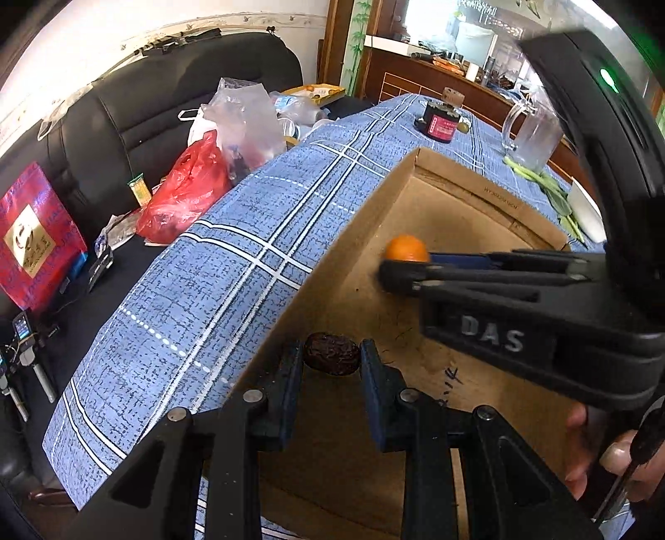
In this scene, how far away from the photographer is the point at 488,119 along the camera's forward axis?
2.267 feet

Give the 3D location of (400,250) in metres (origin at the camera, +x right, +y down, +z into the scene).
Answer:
(0.041, -0.017, 0.147)

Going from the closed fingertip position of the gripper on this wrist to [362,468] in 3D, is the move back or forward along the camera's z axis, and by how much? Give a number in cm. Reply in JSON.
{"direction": "back", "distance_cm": 2.8}

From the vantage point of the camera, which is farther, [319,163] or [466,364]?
[319,163]

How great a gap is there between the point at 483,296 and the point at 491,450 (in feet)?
0.14

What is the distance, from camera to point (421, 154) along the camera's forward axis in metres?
0.23

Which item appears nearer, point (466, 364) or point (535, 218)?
point (466, 364)

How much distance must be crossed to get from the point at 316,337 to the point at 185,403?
7.8 cm

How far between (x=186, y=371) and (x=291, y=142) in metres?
0.76

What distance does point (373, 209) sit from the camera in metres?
0.17

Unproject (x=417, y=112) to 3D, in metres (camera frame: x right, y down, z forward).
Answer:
(0.157, -0.306, 0.376)

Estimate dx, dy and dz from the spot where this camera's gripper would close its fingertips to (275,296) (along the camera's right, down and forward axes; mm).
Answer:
(-33, -25, 20)

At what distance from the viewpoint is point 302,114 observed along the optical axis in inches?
29.38

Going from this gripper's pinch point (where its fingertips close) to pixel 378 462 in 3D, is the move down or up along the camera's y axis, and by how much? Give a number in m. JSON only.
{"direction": "down", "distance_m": 0.059}

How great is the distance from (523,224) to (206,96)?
988 mm

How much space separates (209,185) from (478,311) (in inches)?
22.44

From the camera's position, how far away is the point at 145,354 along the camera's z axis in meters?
0.11

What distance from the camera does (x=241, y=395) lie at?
0.07 metres

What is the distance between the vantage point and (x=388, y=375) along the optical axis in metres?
0.09

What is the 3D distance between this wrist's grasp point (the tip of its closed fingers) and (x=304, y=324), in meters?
0.02

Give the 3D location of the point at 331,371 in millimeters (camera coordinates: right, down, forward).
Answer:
(0, 45, 120)

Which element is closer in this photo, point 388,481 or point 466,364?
point 388,481

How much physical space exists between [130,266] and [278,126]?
54.4 centimetres

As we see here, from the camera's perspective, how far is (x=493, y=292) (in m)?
0.06

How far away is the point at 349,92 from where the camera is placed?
45.62 inches

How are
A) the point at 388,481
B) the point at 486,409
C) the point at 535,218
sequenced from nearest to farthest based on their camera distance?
the point at 486,409 → the point at 388,481 → the point at 535,218

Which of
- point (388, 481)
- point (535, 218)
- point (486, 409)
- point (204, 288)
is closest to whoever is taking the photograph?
point (486, 409)
